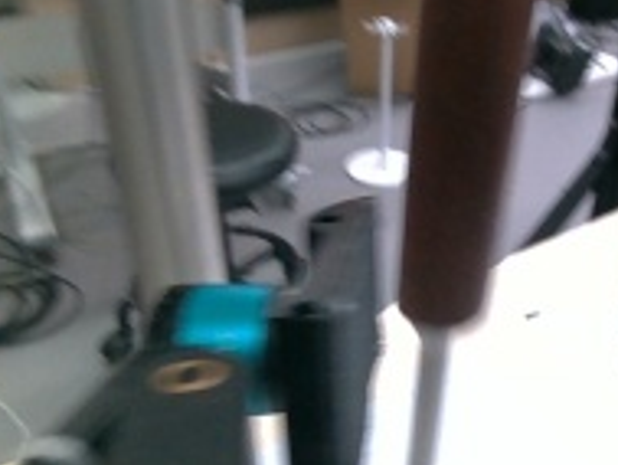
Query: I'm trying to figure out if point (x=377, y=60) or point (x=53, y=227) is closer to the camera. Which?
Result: Point (x=53, y=227)
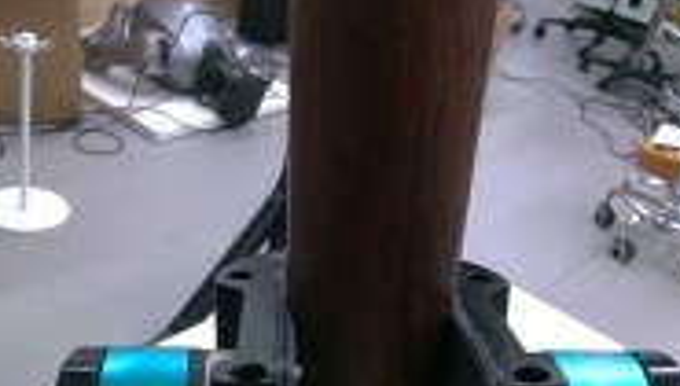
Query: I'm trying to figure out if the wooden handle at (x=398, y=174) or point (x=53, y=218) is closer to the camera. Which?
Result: The wooden handle at (x=398, y=174)
